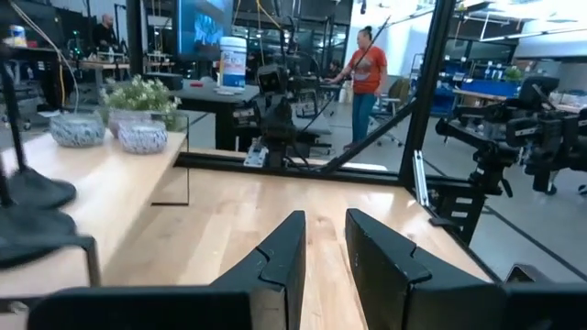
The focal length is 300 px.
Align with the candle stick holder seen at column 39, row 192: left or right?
left
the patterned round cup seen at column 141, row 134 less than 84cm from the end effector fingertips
yes
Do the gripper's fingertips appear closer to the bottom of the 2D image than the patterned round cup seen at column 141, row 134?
yes
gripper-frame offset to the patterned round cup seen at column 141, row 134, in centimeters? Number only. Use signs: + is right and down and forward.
-22, 4, 29
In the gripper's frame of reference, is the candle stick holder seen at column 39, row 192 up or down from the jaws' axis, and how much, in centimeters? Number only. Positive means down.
5
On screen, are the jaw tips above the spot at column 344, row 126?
no
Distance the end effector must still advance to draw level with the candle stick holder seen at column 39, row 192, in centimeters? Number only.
13
